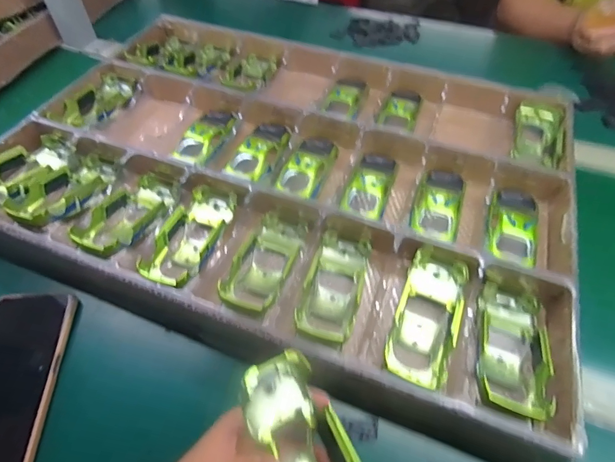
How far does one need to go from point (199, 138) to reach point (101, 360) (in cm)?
27.8

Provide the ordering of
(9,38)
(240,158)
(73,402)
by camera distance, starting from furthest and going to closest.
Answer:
(9,38) > (240,158) > (73,402)

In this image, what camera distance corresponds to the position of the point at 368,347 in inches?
14.05

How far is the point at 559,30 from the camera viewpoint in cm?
81.1

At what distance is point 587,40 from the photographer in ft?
2.110

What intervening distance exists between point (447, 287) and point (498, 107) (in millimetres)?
291

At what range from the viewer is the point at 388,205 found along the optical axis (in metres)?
0.479

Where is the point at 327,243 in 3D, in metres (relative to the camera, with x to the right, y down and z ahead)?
(0.022, 0.014, 0.426)

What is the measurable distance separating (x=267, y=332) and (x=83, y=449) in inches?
7.52

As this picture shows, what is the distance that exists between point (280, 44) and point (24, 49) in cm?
42.7

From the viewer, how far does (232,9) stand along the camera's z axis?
93.1 centimetres

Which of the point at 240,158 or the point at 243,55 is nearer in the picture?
the point at 240,158

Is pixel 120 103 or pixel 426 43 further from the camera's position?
pixel 426 43

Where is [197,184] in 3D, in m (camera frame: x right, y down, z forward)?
(-0.127, -0.054, 0.448)

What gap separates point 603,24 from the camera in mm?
623

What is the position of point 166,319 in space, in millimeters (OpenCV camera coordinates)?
(-135, 84, 368)

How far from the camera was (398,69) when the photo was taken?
1.850ft

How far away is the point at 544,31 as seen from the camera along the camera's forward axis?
83.2 cm

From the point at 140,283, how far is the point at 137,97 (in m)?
0.326

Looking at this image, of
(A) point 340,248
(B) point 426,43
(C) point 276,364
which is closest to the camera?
(C) point 276,364

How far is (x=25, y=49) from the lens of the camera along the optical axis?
63.5 centimetres

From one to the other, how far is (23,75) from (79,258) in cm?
46.7

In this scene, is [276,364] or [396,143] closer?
[276,364]
